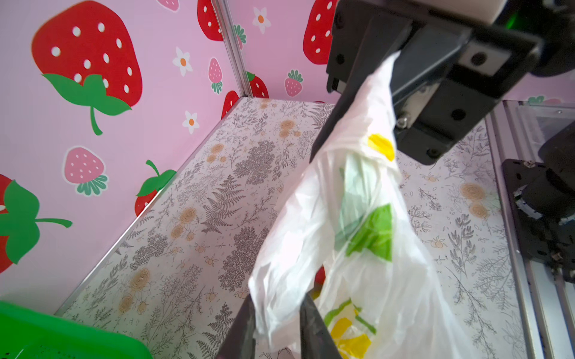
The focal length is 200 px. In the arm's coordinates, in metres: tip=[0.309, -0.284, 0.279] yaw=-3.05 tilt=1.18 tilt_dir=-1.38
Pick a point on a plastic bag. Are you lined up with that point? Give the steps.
Plastic bag: pixel (342, 226)
Going straight down, the gripper lands at: (277, 304)
Offset right in the image ≈ 0.034 m
Offset up in the image ≈ 0.018 m
Image right, in the arm's axes = (cos(yaw), sin(yaw)) = (cos(-3.05), sin(-3.05)) = (-0.996, -0.091)
Image up, in the arm's axes = (-sin(yaw), cos(yaw)) = (0.091, -0.996)
Move = offset right * image right + offset up * image up = 0.034 * (-0.996, -0.091) + 0.018 * (0.091, -0.996) = (-0.032, -0.021) m
Target = tip + move = (0.309, -0.284) + (-0.032, -0.021) = (0.277, -0.305) m
Distance to move = sqrt((-0.032)^2 + (-0.021)^2) = 0.038 m
Lined up (within 0.02 m)? 0.038 >= 0.02, so no
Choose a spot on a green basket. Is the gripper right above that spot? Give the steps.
Green basket: pixel (51, 334)
Going straight down, the gripper lands at: (277, 304)
Offset right in the image ≈ -0.372 m
Offset up in the image ≈ 0.019 m (measured parallel to the ground, though from here the point appears below the landing spot)
Image right, in the arm's axes = (cos(yaw), sin(yaw)) = (cos(-3.05), sin(-3.05)) = (-0.996, -0.091)
Image up, in the arm's axes = (-sin(yaw), cos(yaw)) = (0.091, -0.996)
Move = offset right * image right + offset up * image up = -0.372 * (-0.996, -0.091) + 0.019 * (0.091, -0.996) = (0.372, 0.015) m
Target = tip + move = (0.309, -0.284) + (0.372, 0.015) = (0.681, -0.269) m
Distance to move = sqrt(0.372^2 + 0.015^2) = 0.372 m
Lined up (within 0.02 m)? 0.372 >= 0.02, so no
